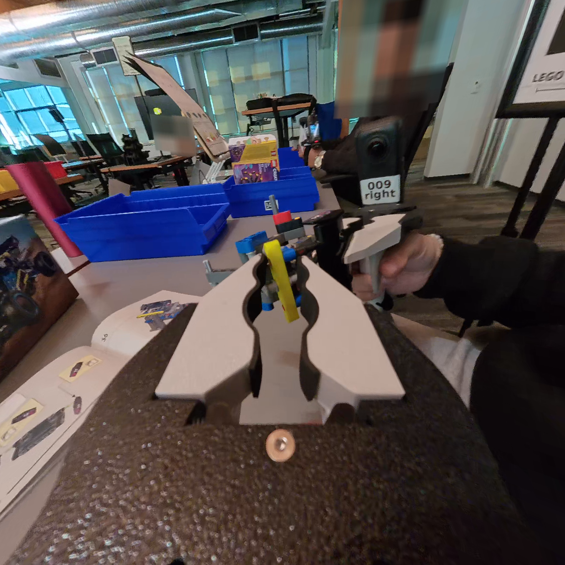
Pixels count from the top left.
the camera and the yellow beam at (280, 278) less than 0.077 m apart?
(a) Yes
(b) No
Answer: b
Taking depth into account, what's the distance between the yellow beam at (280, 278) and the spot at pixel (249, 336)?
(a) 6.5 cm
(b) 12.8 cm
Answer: a
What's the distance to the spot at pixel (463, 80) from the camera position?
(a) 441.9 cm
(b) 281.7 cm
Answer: b
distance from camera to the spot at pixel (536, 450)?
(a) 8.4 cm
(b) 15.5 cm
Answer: b
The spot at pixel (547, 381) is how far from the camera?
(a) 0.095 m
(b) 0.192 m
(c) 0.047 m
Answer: b
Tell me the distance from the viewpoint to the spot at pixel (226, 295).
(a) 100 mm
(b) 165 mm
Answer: a
